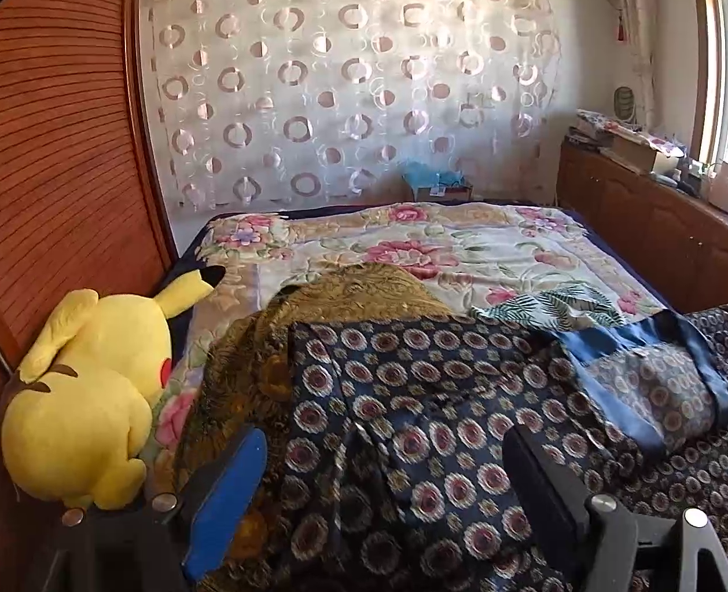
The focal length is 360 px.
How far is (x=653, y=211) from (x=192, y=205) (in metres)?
2.354

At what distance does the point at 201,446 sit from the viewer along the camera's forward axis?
7.32 inches

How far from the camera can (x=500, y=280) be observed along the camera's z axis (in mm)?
898

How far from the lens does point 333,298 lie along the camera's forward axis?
276 millimetres

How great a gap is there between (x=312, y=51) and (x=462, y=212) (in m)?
1.124

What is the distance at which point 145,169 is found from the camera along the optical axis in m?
0.855

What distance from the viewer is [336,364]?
0.587 ft

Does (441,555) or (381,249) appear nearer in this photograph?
(441,555)

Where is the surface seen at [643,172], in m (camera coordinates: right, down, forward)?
(1.316, -0.647, 1.257)

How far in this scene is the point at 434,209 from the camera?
131.4 cm

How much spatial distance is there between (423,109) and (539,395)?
1.879 metres

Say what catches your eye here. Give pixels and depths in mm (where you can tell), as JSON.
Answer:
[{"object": "wooden slatted wardrobe", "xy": [34, 153]}, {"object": "wooden cabinet", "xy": [669, 227], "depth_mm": 1129}, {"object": "yellow plush toy", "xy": [91, 390], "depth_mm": 348}, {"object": "olive-gold patterned cloth", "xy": [346, 297], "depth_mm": 276}, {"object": "blue waistband", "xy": [620, 337]}]

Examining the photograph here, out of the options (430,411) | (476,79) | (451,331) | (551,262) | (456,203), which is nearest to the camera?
(430,411)

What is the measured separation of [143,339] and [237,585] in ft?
1.498

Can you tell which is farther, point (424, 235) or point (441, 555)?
point (424, 235)

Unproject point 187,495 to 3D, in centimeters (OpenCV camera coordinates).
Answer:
(-4.3, 4.6, 6.8)

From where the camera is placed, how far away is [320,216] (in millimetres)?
1281

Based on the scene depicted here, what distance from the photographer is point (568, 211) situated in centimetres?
137.7
